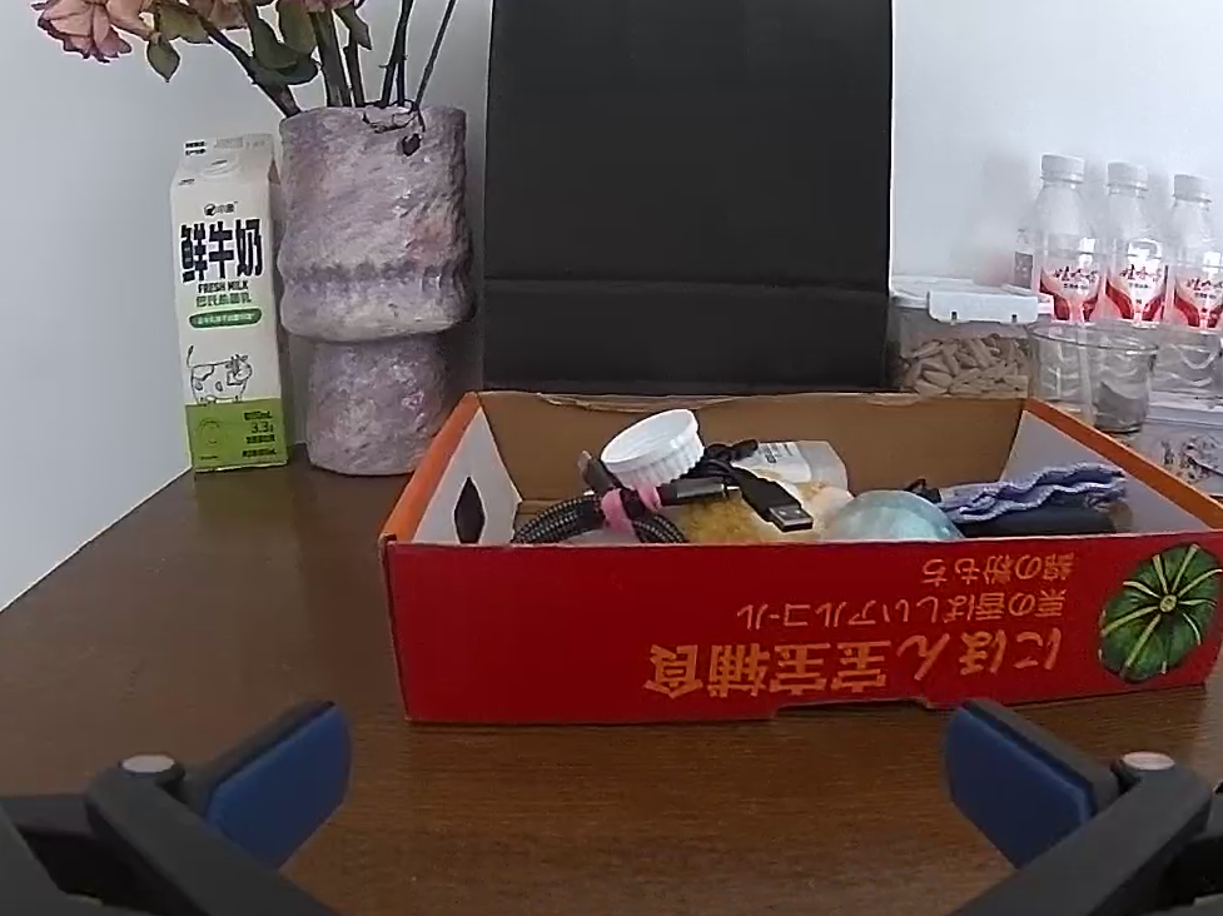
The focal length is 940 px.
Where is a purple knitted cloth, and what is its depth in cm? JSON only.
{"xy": [1034, 497], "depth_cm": 34.9}
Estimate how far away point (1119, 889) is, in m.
0.069
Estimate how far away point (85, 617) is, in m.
0.382
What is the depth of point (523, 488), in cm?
52.2
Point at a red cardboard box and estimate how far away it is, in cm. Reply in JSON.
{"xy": [821, 628], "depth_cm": 30.9}
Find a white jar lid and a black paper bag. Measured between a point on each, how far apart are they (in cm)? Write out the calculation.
White jar lid: at (652, 449), depth ≈ 36.5 cm
Black paper bag: at (690, 178), depth ≈ 54.9 cm
Difference in the image plane ≈ 17.2 cm
Depth difference = 54.9 - 36.5 = 18.4 cm
Straight-line distance = √(difference in the image plane² + depth difference²) = √(17.2² + 18.4²) = 25.2 cm
